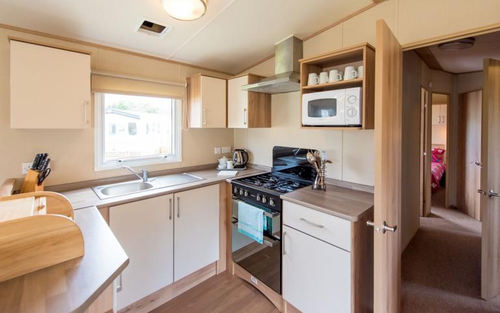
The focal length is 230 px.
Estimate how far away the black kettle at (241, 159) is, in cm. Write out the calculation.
Edges: (240, 148), (240, 168)
Real size ≈ 25.0 cm
Apparent size = 168 - 148 = 20 px
Depth = focal length * real size / apparent size = 230 * 25.0 / 20 = 287.5 cm
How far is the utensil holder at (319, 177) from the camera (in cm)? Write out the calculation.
Edges: (321, 160), (321, 190)
Real size ≈ 25.7 cm
Apparent size = 190 - 160 = 30 px
Depth = focal length * real size / apparent size = 230 * 25.7 / 30 = 197.0 cm
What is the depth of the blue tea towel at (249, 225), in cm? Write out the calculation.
Edges: (238, 201), (262, 243)
Real size ≈ 42.4 cm
Apparent size = sqrt((262 - 238)^2 + (243 - 201)^2) = 48 px
Depth = focal length * real size / apparent size = 230 * 42.4 / 48 = 203.2 cm
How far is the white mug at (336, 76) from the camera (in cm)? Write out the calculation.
Edges: (328, 76), (342, 76)
Real size ≈ 10.9 cm
Apparent size = 342 - 328 = 14 px
Depth = focal length * real size / apparent size = 230 * 10.9 / 14 = 179.1 cm
